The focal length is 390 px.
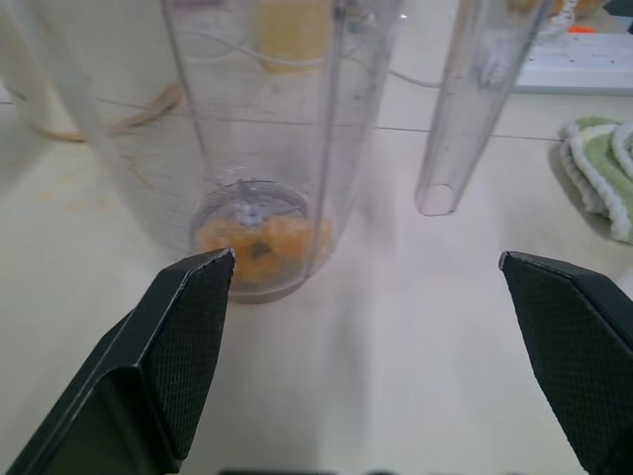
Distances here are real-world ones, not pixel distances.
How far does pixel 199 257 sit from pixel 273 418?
108mm

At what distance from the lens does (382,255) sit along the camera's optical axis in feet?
0.750

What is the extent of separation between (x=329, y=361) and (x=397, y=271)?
66 mm

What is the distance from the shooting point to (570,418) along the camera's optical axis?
0.240 ft

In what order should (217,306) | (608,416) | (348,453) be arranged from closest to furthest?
(608,416) → (217,306) → (348,453)

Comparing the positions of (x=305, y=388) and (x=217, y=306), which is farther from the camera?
(x=305, y=388)

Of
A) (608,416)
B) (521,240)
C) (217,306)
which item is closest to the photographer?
(608,416)

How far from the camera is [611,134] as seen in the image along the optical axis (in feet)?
0.988

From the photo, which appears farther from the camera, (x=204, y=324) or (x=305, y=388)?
(x=305, y=388)

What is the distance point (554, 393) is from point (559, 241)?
21.0 cm

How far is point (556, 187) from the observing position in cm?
28.6

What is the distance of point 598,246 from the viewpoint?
0.253m

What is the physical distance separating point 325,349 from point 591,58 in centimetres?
41.8

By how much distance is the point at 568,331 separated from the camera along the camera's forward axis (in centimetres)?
7.3

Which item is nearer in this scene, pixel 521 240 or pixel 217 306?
pixel 217 306

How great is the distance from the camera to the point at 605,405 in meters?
0.063

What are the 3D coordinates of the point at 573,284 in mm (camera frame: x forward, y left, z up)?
(73, -49, -8)

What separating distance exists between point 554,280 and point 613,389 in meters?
0.023

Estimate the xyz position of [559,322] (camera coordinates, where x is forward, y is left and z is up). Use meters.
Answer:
(0.077, -0.049, -0.016)

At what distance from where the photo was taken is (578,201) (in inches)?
10.97

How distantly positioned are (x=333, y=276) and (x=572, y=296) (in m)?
0.149

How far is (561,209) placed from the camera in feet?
0.895

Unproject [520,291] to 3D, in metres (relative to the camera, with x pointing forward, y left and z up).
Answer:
(0.094, -0.050, -0.013)
